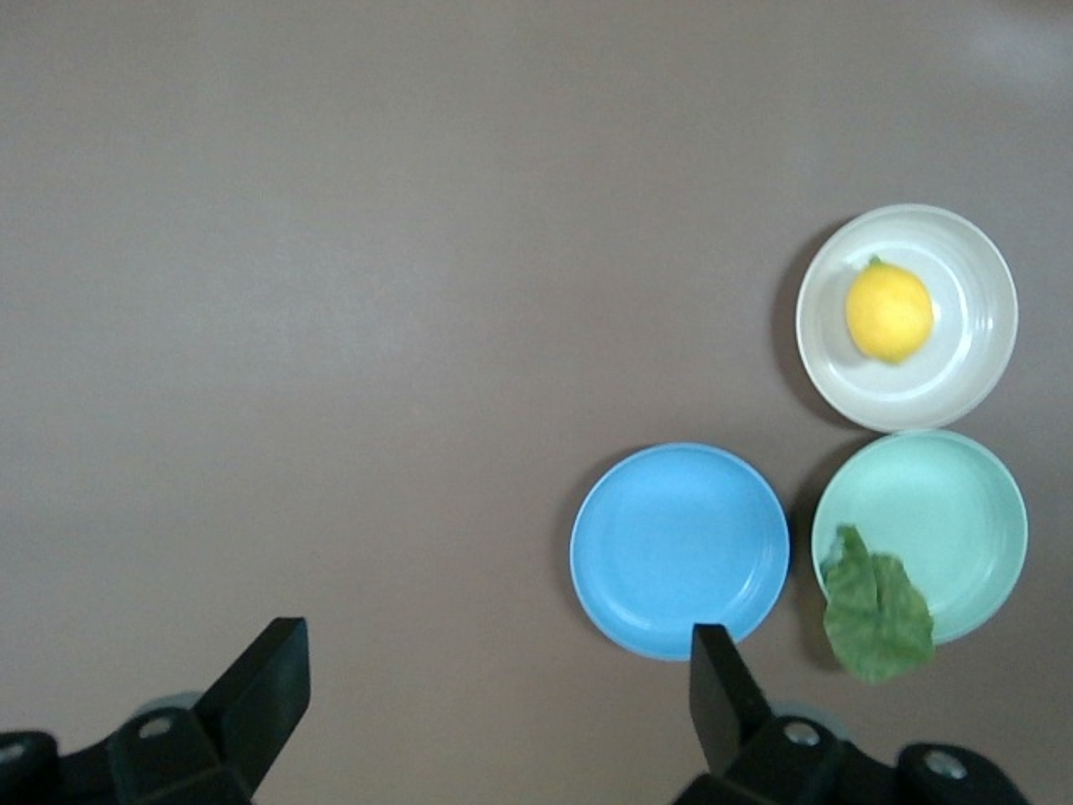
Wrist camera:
(1) Please state how far the lemon near (889, 301) has to travel left/right, up/down and forward/back, in directions relative to the camera, to get to the mint green plate near (929, 495). I need it in cm. Count right and down and forward as positive.
Solution: 7, 17, 6
(2) Fingers open to 13 centimeters. Is the lemon too wide for them? (yes/no)
Solution: no
